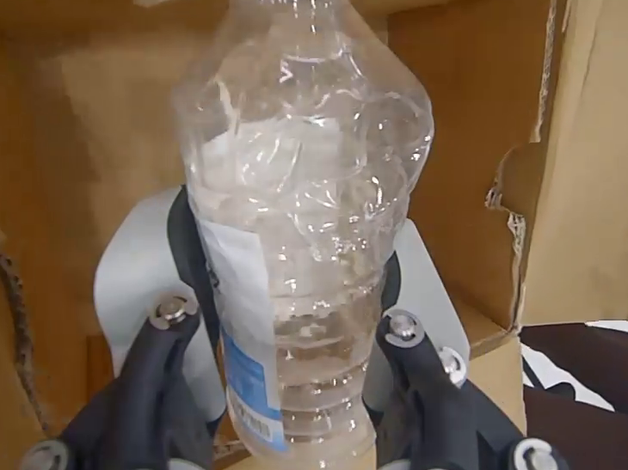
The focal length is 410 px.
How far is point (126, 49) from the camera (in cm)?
27.2
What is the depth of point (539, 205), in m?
0.254
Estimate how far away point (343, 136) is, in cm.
8.5
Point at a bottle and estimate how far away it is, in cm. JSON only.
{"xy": [298, 176], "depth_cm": 8.7}
